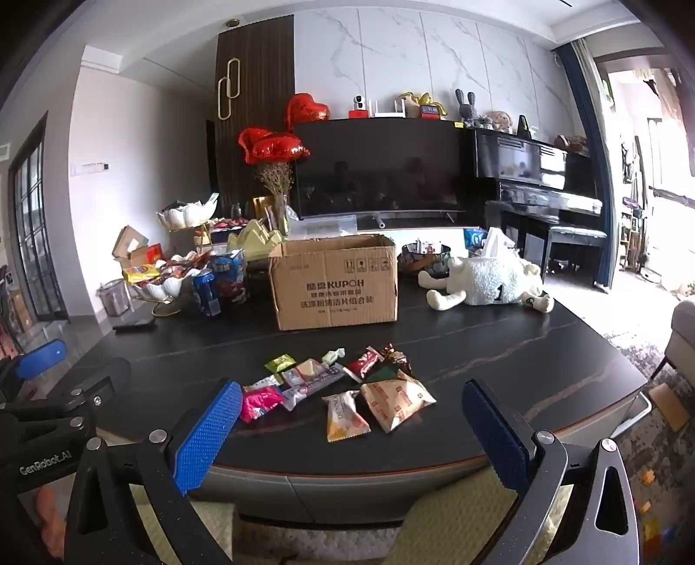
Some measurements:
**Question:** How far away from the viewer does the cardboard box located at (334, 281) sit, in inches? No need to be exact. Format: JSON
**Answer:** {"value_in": 19}

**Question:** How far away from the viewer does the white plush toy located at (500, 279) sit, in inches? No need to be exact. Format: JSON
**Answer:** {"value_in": 21}

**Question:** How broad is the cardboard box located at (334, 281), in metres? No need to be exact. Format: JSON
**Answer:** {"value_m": 0.23}

